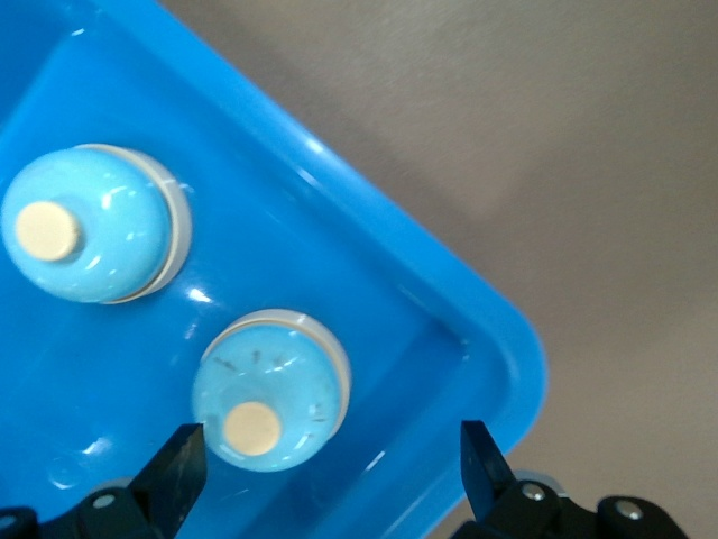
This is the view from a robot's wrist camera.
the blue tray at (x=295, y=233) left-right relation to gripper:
Left.
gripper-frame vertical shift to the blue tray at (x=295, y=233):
73 mm up.
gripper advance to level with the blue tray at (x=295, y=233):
29 mm.
